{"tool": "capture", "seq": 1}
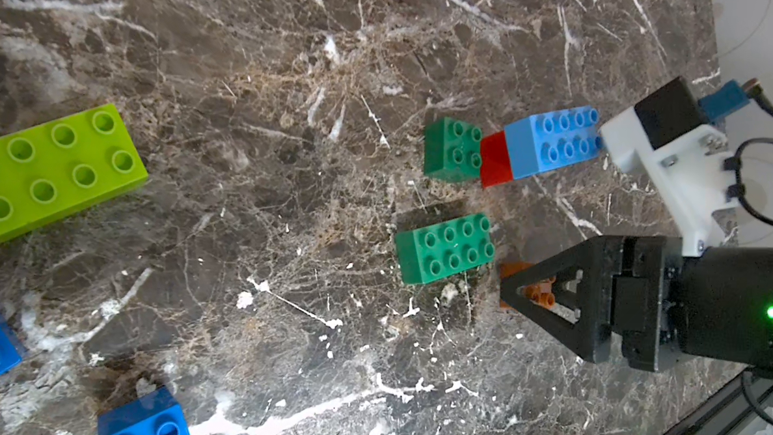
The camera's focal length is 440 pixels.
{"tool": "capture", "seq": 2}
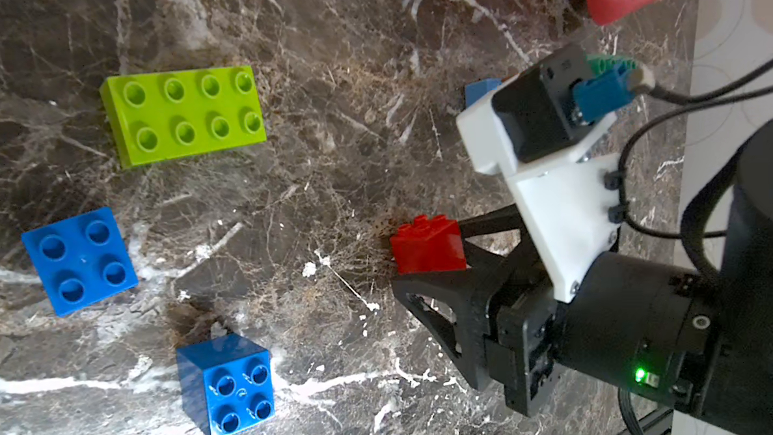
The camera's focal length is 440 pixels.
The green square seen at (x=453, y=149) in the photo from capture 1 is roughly 3.7 centimeters across.
